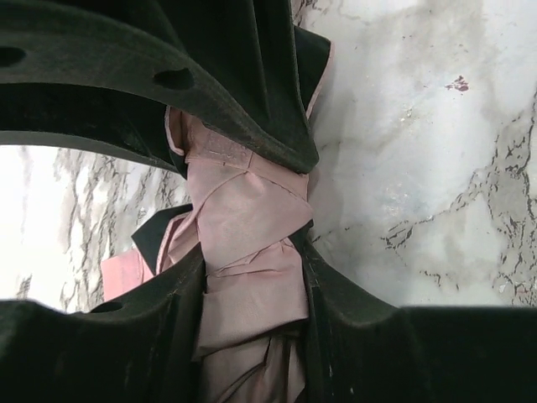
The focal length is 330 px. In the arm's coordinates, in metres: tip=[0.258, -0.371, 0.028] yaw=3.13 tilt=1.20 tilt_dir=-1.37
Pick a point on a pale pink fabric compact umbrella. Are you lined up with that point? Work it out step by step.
Pale pink fabric compact umbrella: at (250, 205)
Where the gripper would land if it went straight down: (256, 246)
Offset right in the image ≈ 0.019 m
Offset up in the image ≈ 0.008 m
Image right, in the arm's axes = (cos(yaw), sin(yaw)) = (cos(3.13), sin(3.13)) = (-1.000, 0.012)
Image up, in the arm's axes = (-sin(yaw), cos(yaw)) = (-0.012, -1.000)
Move = offset right × image right + offset up × image up = 0.019 × (-1.000, 0.012) + 0.008 × (-0.012, -1.000) = (-0.019, -0.008) m
Goal = tip + move = (0.258, -0.371) + (-0.019, -0.008) = (0.239, -0.379) m
Length of the move = √((-0.019)² + (-0.008)²) = 0.021 m
Lined up (within 0.02 m)? 0.021 ≥ 0.02, so no
